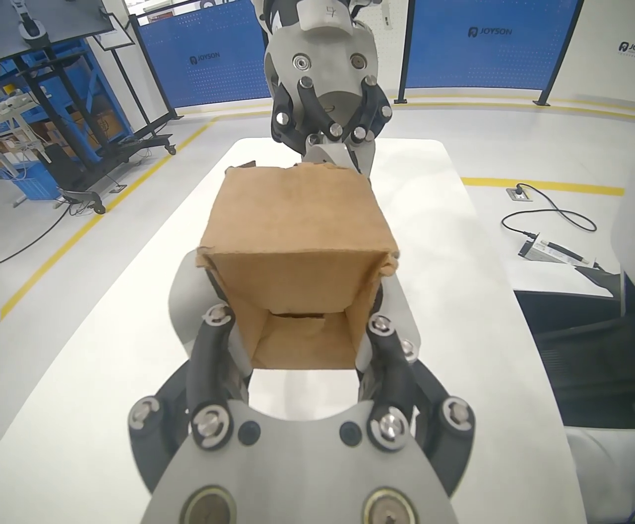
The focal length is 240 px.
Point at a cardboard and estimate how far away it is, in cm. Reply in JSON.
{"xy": [298, 246], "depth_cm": 7.8}
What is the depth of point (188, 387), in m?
0.067
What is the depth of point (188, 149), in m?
2.343
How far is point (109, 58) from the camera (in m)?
2.166
